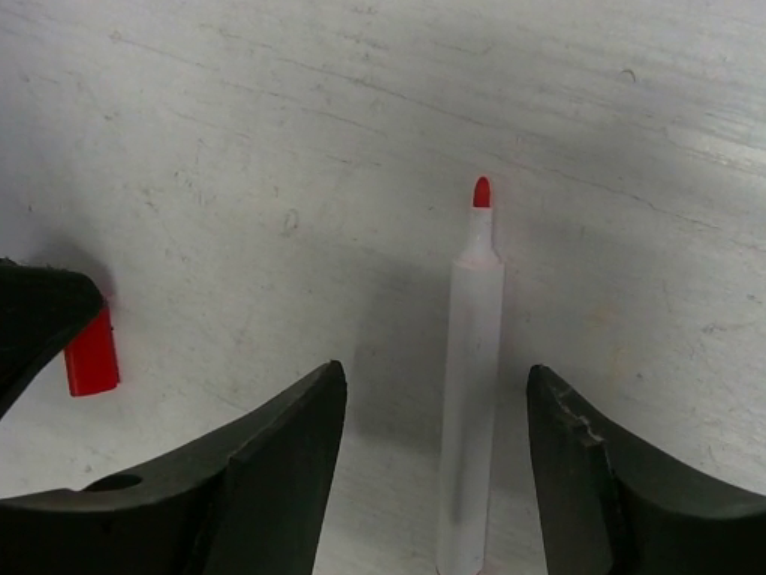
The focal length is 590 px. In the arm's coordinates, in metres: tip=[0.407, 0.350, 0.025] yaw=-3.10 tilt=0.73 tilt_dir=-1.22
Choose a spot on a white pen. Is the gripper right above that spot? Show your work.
White pen: pixel (464, 452)
Going straight down, the gripper lands at: (441, 374)
Offset right in the picture ≈ 0.007 m
Offset up in the picture ≈ -0.019 m
Picture right, in the arm's axes = (cos(yaw), sin(yaw)) = (cos(-3.10), sin(-3.10)) = (-0.999, -0.042)
Picture up, in the arm's axes = (-sin(yaw), cos(yaw)) = (0.042, -0.999)
Move = offset right × picture right + offset up × picture up = 0.007 × (-0.999, -0.042) + (-0.019) × (0.042, -0.999) = (-0.008, 0.019) m
Target = tip + move = (0.407, 0.350) + (-0.008, 0.019) = (0.399, 0.369) m
Distance to move = √((-0.008)² + 0.019²) = 0.021 m
Lined up (within 0.02 m)? 0.021 ≥ 0.02, so no
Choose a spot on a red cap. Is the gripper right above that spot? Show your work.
Red cap: pixel (90, 365)
Going straight down, the gripper lands at: (441, 374)
Offset right in the picture ≈ -0.109 m
Offset up in the picture ≈ -0.005 m
Picture right, in the arm's axes = (cos(yaw), sin(yaw)) = (cos(-3.10), sin(-3.10)) = (-0.999, -0.042)
Picture up, in the arm's axes = (-sin(yaw), cos(yaw)) = (0.042, -0.999)
Move = offset right × picture right + offset up × picture up = -0.109 × (-0.999, -0.042) + (-0.005) × (0.042, -0.999) = (0.109, 0.010) m
Target = tip + move = (0.407, 0.350) + (0.109, 0.010) = (0.516, 0.360) m
Distance to move = √(0.109² + 0.010²) = 0.109 m
Lined up (within 0.02 m)? 0.109 ≥ 0.02, so no
